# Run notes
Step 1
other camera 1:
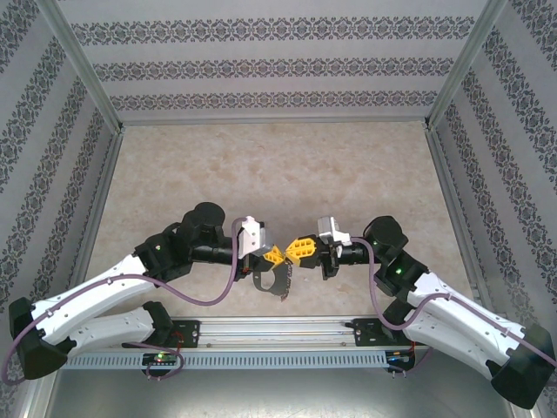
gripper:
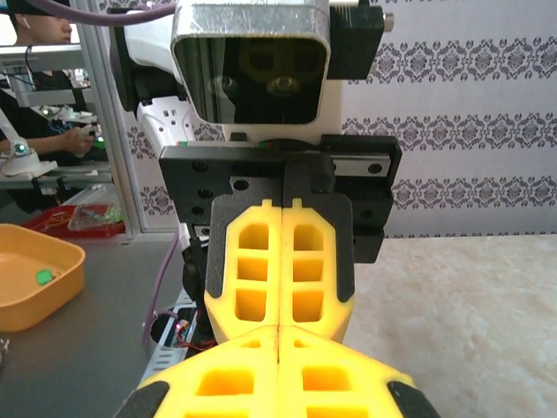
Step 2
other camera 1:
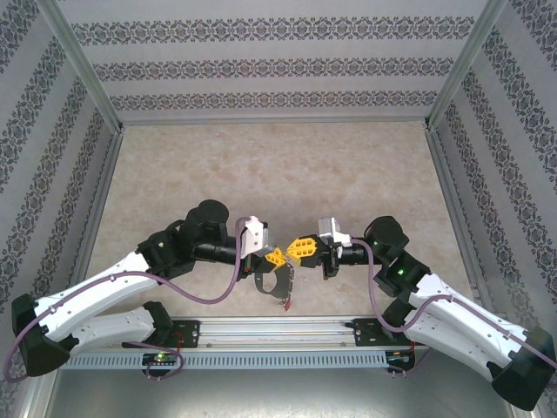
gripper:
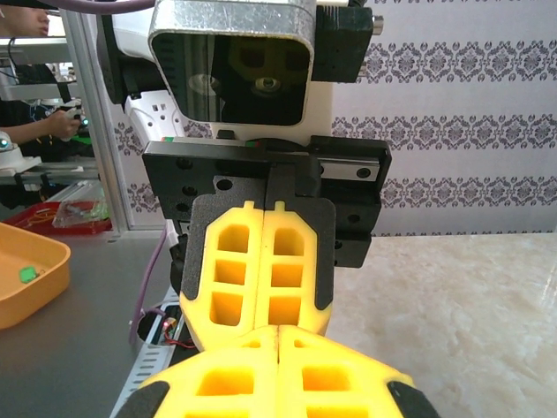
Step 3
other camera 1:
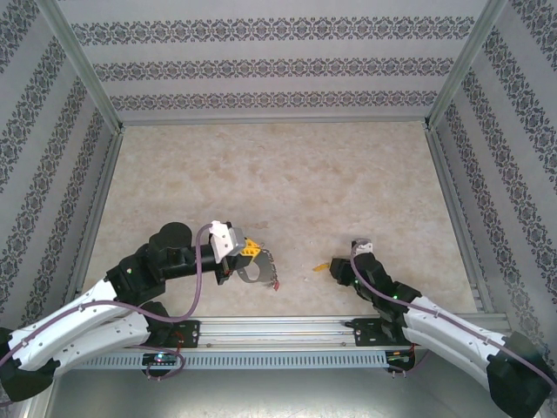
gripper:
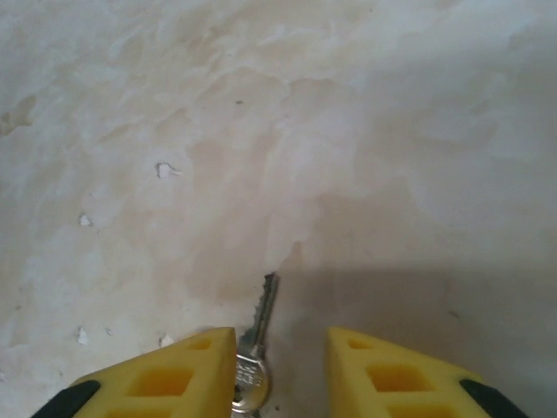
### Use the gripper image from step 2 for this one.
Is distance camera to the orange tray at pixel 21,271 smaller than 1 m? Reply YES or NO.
YES.

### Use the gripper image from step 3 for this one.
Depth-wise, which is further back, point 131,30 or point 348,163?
point 131,30

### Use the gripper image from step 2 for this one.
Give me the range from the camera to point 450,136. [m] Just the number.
0.716

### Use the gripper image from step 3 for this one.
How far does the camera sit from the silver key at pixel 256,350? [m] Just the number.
0.107

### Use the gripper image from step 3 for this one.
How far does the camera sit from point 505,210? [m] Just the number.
0.090

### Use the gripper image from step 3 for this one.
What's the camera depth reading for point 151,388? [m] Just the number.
0.072

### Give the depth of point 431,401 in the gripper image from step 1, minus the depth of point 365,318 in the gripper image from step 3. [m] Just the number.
0.287

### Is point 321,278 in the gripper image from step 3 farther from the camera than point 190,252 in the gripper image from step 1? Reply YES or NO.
NO.

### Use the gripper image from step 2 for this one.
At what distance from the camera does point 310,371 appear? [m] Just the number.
0.071

